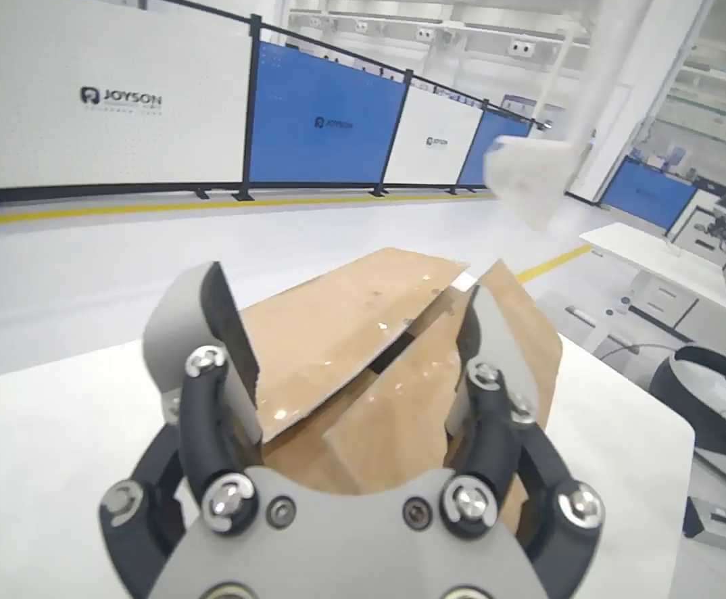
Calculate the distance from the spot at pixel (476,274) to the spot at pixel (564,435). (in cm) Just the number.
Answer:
201.6
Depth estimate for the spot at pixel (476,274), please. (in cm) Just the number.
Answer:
237.5
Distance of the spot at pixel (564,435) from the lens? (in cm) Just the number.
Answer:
47.1
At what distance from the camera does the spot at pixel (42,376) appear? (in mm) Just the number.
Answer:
327
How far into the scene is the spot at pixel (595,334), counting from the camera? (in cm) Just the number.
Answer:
147.4
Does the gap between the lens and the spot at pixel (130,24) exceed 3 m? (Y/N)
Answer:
N
